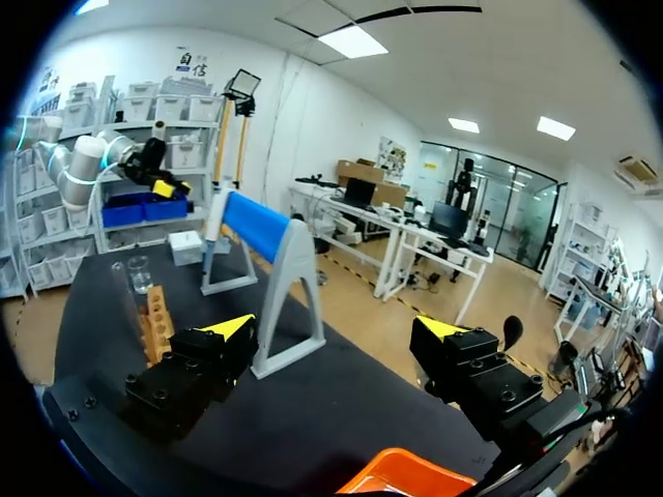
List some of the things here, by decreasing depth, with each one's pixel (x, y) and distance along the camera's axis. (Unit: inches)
cardboard box: [346, 169], 127.2 in
black laptop: [358, 194], 87.9 in
white storage bin: [185, 154], 55.5 in
blue plastic bin: [156, 207], 52.4 in
white storage bin: [201, 108], 52.3 in
white box: [186, 246], 22.5 in

